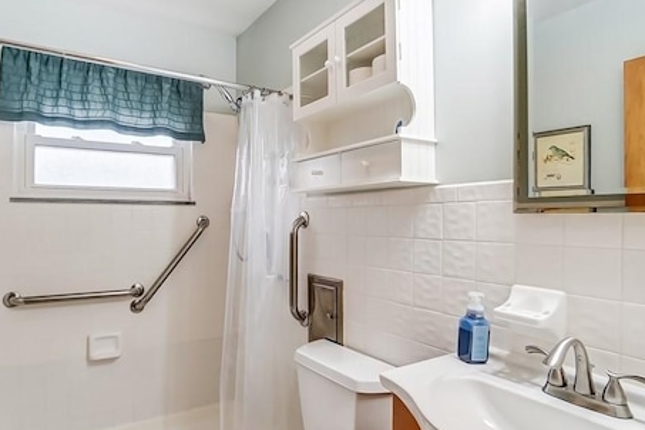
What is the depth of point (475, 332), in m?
1.030
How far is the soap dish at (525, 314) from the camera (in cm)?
93.6
